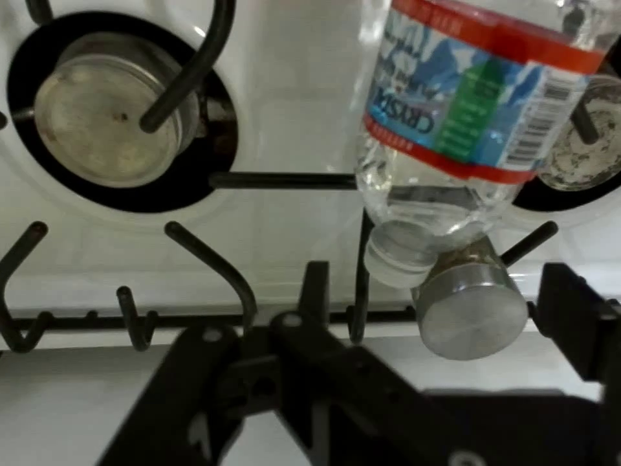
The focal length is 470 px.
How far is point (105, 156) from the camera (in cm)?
21.7
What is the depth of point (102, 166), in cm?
21.9
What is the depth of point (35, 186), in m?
0.241
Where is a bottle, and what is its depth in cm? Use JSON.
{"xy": [486, 63], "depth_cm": 12.5}
